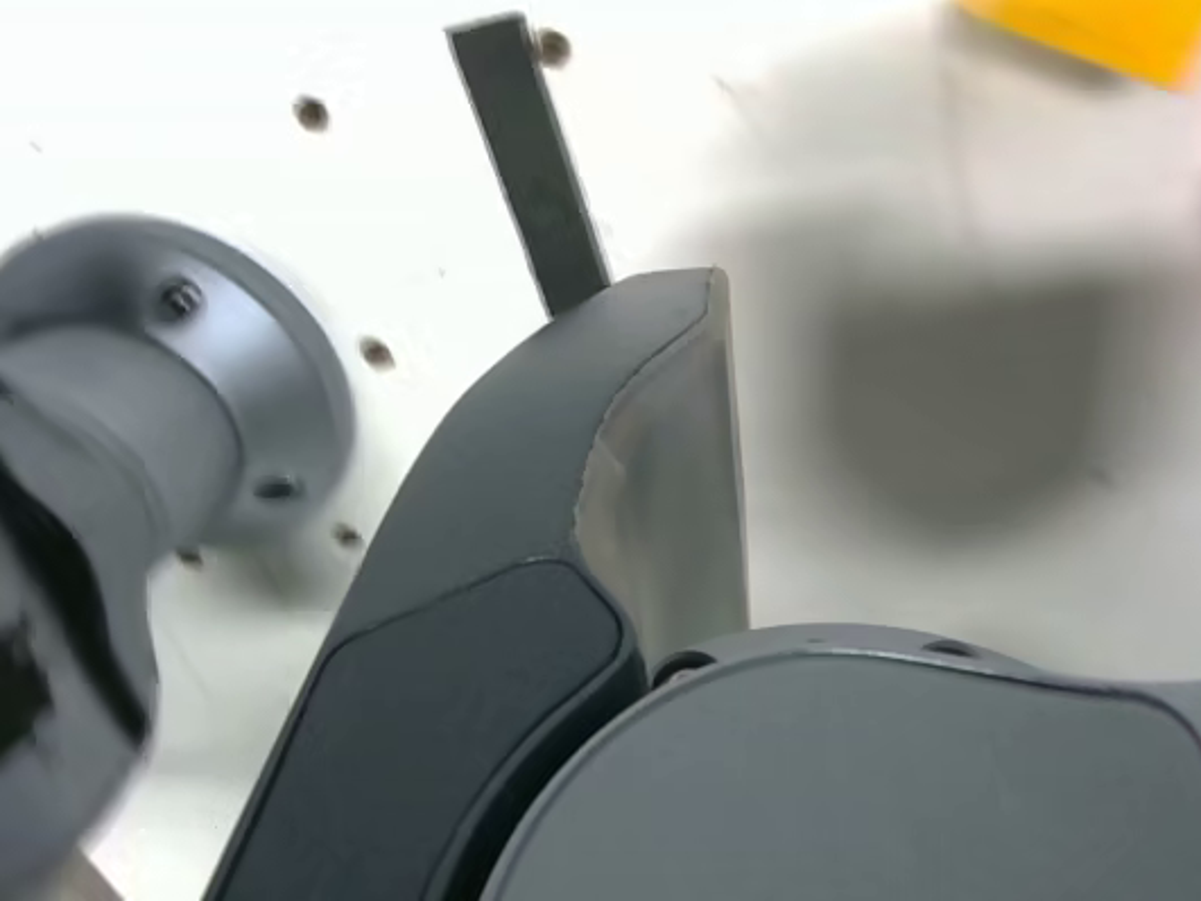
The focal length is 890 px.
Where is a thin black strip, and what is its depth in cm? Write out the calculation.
Location: (500, 73)
Edges: (498, 174), (565, 153)
Apparent size = √((565 − 498)² + (174 − 153)²) = 70 px
True size ≈ 1.8 cm
Depth = focal length × true size / apparent size = 890 × 1.8 / 70 = 22.9 cm
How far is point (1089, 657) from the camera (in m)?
0.279
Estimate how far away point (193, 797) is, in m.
0.351
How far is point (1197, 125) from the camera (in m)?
0.202
